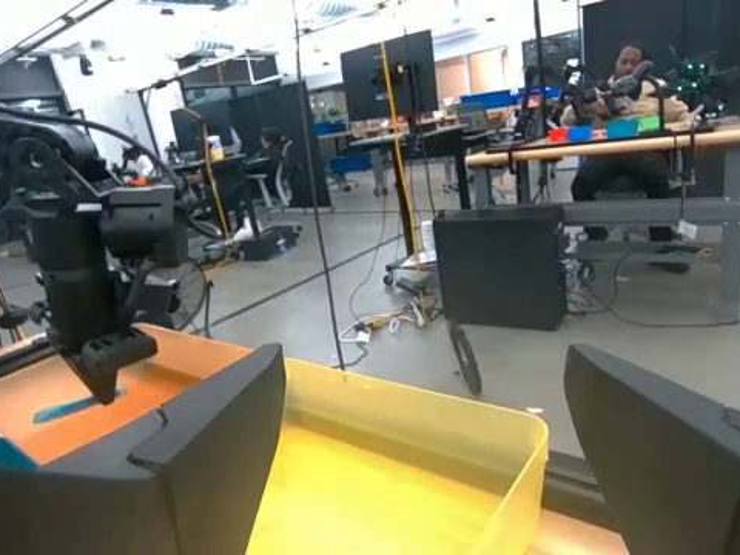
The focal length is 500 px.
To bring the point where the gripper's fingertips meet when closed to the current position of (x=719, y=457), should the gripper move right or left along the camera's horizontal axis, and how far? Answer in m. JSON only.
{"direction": "right", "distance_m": 0.033}

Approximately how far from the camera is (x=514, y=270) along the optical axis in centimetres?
241.5

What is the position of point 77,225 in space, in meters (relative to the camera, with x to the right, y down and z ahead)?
(-0.260, -0.046, 0.448)

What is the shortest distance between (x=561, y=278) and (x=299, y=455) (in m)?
2.222

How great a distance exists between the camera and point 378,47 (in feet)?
9.413

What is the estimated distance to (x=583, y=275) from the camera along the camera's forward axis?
113.46 inches

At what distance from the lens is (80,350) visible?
455mm

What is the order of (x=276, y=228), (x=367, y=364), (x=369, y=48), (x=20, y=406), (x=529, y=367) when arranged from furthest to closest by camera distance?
(x=276, y=228) > (x=369, y=48) > (x=367, y=364) > (x=529, y=367) > (x=20, y=406)

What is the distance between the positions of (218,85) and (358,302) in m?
3.449

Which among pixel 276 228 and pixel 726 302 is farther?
pixel 276 228

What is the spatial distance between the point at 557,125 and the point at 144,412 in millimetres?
2929

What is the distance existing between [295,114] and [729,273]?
14.048 ft

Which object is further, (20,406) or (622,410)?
(20,406)

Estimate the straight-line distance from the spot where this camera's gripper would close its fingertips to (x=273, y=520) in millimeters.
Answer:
294

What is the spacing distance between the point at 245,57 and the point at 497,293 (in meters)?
4.658

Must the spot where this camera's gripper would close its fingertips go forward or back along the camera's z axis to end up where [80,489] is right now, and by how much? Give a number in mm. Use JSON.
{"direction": "back", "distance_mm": 66}

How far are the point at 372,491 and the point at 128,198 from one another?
33.3cm

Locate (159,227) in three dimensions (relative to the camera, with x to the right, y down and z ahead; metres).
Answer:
(-0.189, -0.045, 0.453)

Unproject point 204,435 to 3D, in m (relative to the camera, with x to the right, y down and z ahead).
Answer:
(-0.022, 0.021, 0.067)

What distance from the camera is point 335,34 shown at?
5.401 meters

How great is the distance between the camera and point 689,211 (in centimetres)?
228.5

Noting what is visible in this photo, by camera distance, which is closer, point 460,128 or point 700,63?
point 700,63

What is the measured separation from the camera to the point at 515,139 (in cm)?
301.9

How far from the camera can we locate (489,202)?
2998mm

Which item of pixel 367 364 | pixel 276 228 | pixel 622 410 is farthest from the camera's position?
pixel 276 228

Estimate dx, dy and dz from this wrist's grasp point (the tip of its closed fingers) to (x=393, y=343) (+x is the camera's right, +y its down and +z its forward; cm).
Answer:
(11.5, 32.8, 253.8)

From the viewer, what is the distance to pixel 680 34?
3.609m
